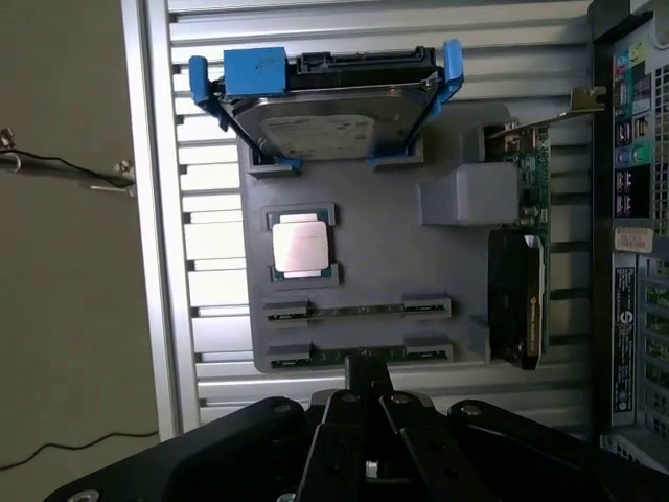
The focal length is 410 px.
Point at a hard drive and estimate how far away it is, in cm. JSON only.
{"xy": [324, 105], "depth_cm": 19.0}
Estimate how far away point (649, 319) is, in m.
0.311
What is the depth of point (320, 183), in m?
0.329
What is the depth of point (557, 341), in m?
0.347
